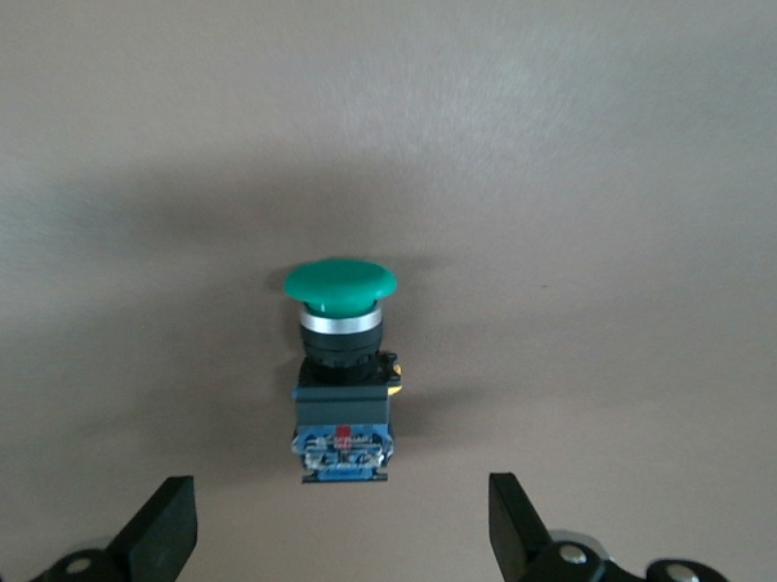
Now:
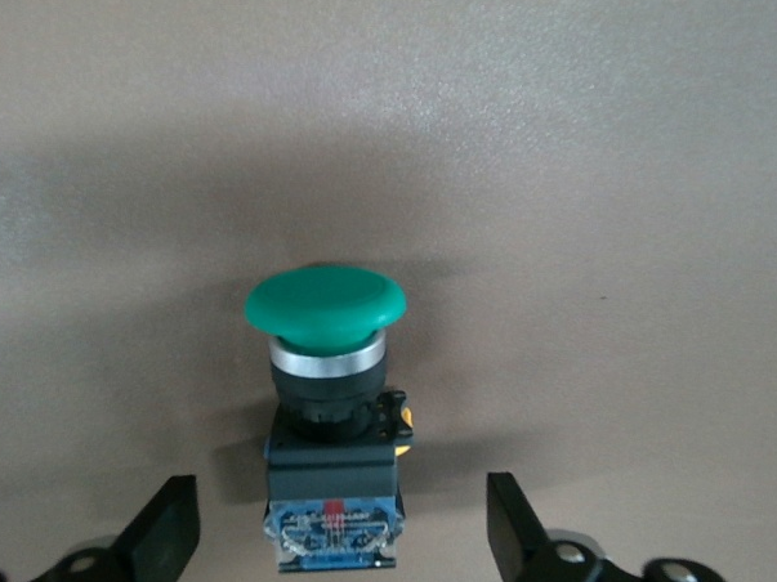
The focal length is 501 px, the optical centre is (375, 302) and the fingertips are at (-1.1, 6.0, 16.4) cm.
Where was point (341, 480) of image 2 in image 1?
[348, 411]
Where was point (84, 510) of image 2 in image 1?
[150, 444]
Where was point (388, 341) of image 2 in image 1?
[384, 314]
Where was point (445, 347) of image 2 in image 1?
[427, 321]
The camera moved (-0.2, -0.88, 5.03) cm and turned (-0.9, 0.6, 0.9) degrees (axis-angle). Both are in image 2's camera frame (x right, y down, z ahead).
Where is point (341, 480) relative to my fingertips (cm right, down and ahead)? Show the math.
Same point in image 1: (348, 411)
Lens distortion: small
With the camera's turn undone = (348, 411) rotated by (0.9, -0.6, -0.9) degrees = (344, 403)
Shift in y = 403 - 480 = -77 px
Pixels from centre = 403 - 302 = 101 px
Depth = (focal length · move down - pixels from centre · move ahead) / shift = (501 · (-0.88) - 101 · 5.03) / (-77) = (-440.88 - 508.03) / (-77) = -948.91 / (-77) = 12.3 cm
Right of the camera = (x - centre x) · depth / focal length = (341 - 375) · 12.3 / 501 = -0.8 cm
Down from the camera = (y - centre y) · depth / focal length = (480 - 302) · 12.3 / 501 = 4.4 cm
From the fingertips = (right, down, depth) - fingertips = (-0.8, 4.4, 12.3) - (-1.1, 6.0, 16.4) = (0.3, -1.6, -4.1) cm
Would closing now pinch that exact spot? no
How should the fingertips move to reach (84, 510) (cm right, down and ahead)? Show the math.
Same point in image 1: (150, 444)
Lens distortion: small
With the camera's turn undone = (150, 444) rotated by (0.9, -0.6, -0.9) degrees = (147, 440)
Shift in y = 440 - 510 = -70 px
Pixels from centre = 440 - 302 = 138 px
Depth = (focal length · move down - pixels from centre · move ahead) / shift = (501 · (-0.88) - 138 · 5.03) / (-70) = (-440.88 - 694.14) / (-70) = -1135.02 / (-70) = 16.2 cm
Right of the camera ≈ -9.5 cm
Down from the camera ≈ 6.9 cm
From the fingertips = (right, down, depth) - fingertips = (-9.5, 6.9, 16.2) - (-1.1, 6.0, 16.4) = (-8.4, 0.9, -0.2) cm
Would closing now pinch that exact spot? no
